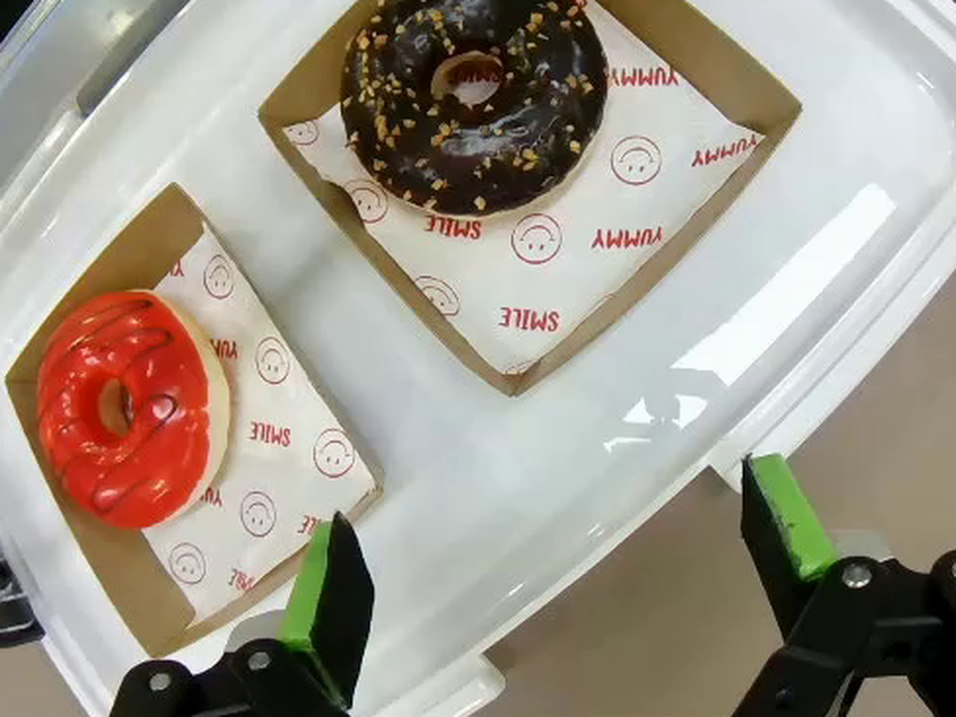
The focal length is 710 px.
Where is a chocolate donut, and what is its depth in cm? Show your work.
Position in the image: (475, 89)
Edge pixels: (341, 89), (606, 89)
Size in pixels = 606 - 341 = 265 px
Real size ≈ 9.0 cm
Depth = focal length × real size / size in pixels = 710 × 9.0 / 265 = 24.1 cm
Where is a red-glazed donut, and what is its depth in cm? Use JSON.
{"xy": [136, 477], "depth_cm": 24.4}
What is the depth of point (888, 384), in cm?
21.9
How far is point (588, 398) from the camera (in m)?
0.24
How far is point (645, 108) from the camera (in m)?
0.24
